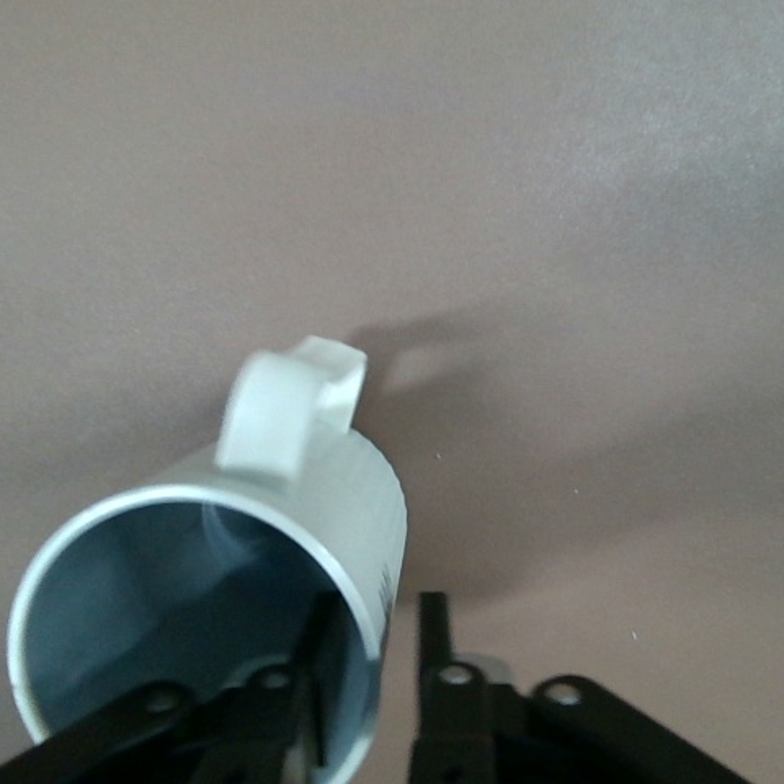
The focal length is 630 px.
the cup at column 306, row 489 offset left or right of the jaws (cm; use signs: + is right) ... -1.7
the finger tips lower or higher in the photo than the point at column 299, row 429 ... lower
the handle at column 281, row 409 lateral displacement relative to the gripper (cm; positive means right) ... -2.0
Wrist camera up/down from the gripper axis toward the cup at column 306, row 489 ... up
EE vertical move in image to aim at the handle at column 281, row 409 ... up
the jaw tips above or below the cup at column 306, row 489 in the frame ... below
